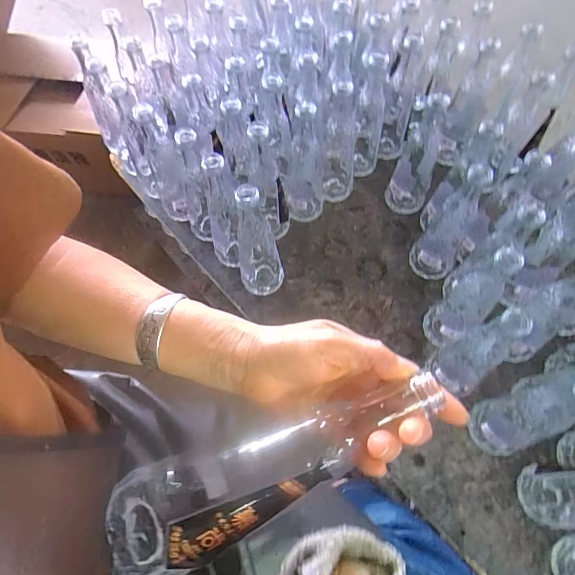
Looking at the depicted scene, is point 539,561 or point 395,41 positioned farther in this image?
point 395,41

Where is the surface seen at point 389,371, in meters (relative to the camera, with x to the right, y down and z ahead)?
(0.062, 0.052, 0.240)

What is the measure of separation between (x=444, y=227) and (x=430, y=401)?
1.318 ft

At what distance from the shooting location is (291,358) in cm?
24.1

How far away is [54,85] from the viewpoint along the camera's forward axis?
3.591 feet

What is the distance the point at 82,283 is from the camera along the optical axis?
0.283 metres

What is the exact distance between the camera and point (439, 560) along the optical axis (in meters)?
0.390

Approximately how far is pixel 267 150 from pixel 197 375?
1.524 ft

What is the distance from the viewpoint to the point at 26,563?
148mm

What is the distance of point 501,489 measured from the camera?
19.51 inches

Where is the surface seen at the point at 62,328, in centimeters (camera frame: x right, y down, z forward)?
(-16.8, 3.1, 29.3)

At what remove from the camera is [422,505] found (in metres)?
0.493

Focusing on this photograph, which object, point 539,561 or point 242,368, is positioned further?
point 539,561

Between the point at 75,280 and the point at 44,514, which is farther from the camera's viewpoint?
the point at 75,280

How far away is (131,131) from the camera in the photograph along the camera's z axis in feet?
2.103

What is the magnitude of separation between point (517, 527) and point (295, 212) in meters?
0.558

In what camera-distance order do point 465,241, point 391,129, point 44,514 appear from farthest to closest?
point 391,129 → point 465,241 → point 44,514

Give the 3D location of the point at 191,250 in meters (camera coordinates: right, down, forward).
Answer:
(-0.168, -0.065, 0.687)

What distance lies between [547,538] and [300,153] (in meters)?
0.616

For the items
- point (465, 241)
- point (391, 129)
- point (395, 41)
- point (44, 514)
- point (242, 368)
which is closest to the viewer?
point (44, 514)

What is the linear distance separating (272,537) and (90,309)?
23.9 centimetres

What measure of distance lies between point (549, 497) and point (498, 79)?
2.157 ft

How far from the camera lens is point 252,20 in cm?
76.5
